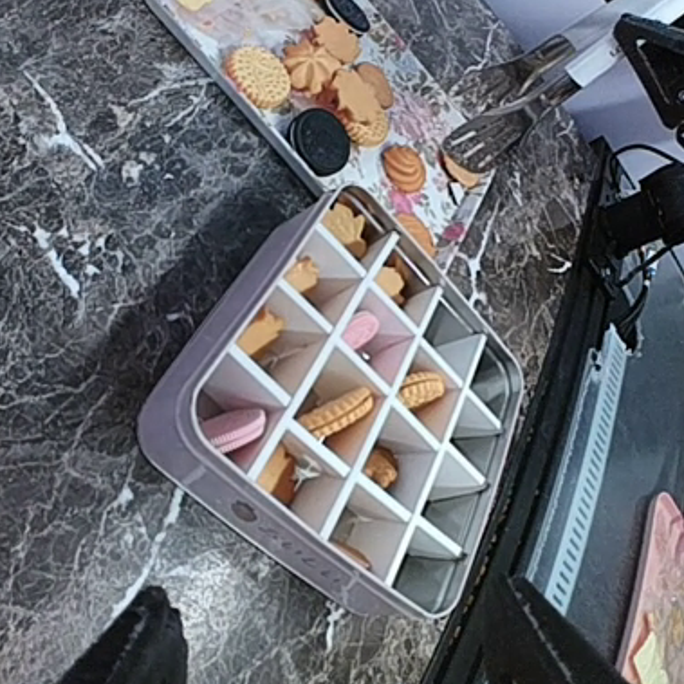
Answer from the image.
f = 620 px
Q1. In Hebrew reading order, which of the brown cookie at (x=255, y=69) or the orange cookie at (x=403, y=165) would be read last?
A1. the brown cookie

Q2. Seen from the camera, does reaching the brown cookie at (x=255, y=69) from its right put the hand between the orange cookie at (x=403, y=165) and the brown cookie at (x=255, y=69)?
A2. yes

